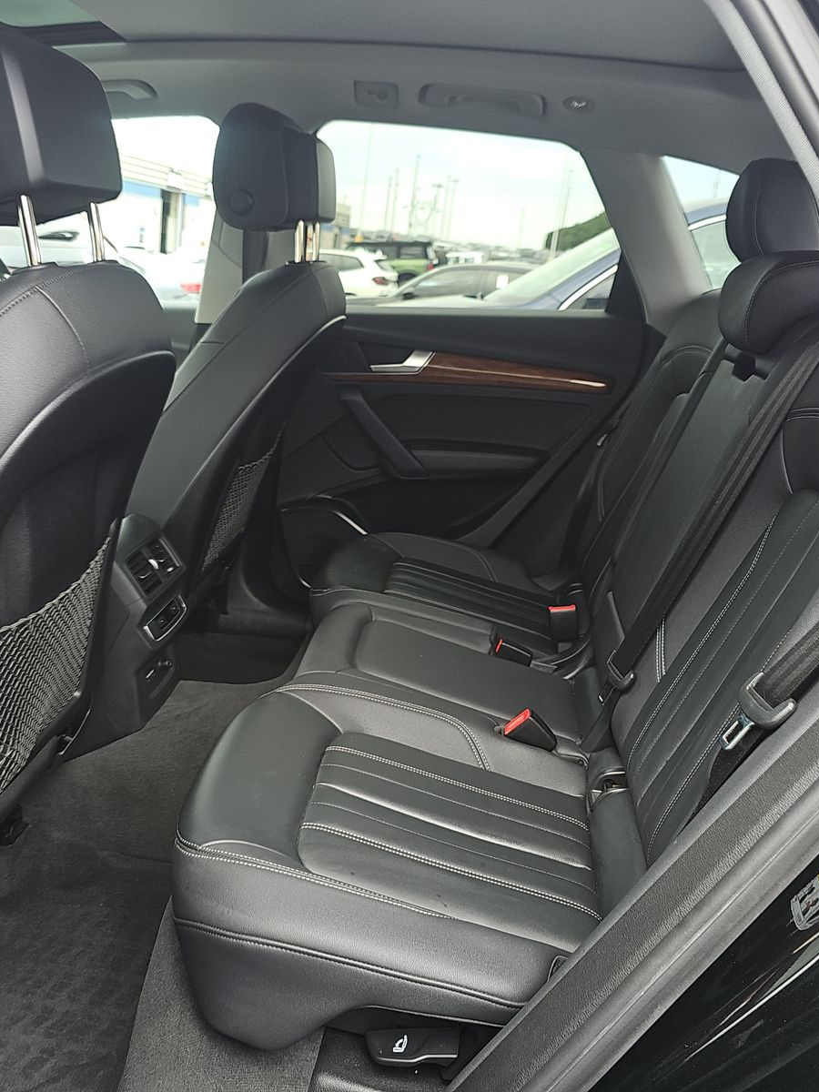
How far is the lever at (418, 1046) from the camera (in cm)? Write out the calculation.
Endpoints: (366, 1047), (460, 1046)
Actual span ≈ 10.1 cm
Span in pixels = √((460 - 366)² + (1047 - 1046)²) = 94 px
Focal length ≈ 970 px
Distance from the camera = focal length · actual span / span in pixels = 970 · 10.1 / 94 = 104.2 cm
